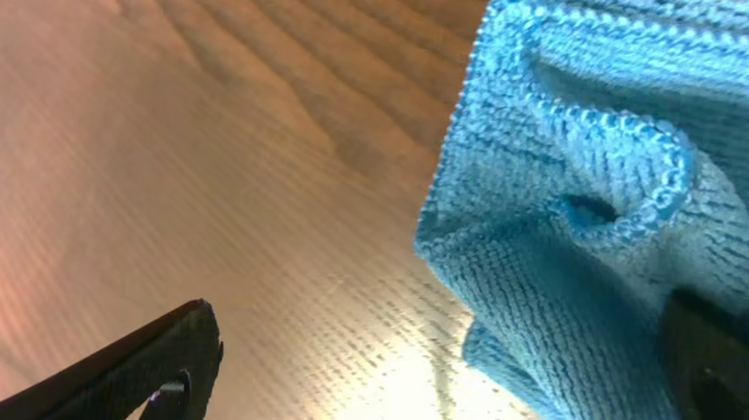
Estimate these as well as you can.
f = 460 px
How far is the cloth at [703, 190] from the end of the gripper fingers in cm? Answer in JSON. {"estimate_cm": 6.0}
